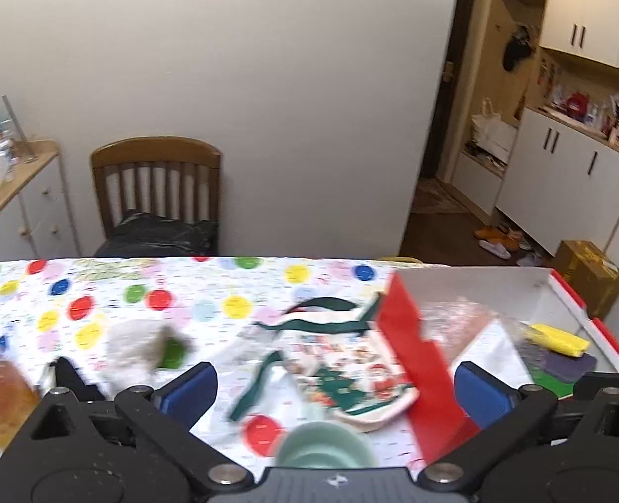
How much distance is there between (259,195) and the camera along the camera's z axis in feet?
4.18

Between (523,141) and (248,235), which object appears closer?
(248,235)

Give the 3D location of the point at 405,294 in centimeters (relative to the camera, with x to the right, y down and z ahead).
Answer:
(10.5, 4.7, 39.4)

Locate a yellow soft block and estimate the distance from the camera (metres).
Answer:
[560, 341], 0.360 metres

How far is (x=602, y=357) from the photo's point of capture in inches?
14.14

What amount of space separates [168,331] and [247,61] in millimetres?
928

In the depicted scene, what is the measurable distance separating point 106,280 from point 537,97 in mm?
2692

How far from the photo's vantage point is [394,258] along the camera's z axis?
1.52 m

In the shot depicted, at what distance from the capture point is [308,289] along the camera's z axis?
551 millimetres

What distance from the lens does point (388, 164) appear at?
1.31m

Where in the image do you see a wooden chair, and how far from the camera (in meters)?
(158, 185), 1.155 meters

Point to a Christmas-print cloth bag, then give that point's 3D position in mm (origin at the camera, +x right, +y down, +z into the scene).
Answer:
[350,378], at (45, 141, 393)

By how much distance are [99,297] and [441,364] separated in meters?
0.47

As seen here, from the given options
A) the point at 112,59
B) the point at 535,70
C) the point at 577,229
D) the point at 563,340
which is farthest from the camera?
the point at 535,70

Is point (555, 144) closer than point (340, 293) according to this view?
No

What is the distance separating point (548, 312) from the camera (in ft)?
1.57

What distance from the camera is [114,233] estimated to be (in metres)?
1.08

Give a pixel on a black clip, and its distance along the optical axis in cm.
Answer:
[72,378], 29.4 cm

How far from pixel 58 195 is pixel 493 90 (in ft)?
10.07

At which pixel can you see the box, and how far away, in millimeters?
(488, 289), 475 millimeters

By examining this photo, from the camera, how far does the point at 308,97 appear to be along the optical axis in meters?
1.12

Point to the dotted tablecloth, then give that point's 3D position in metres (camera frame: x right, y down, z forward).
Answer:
(242,284), at (-0.102, 0.049, 0.548)

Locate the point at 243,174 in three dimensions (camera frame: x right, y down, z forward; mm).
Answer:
(-225, -261, 1219)
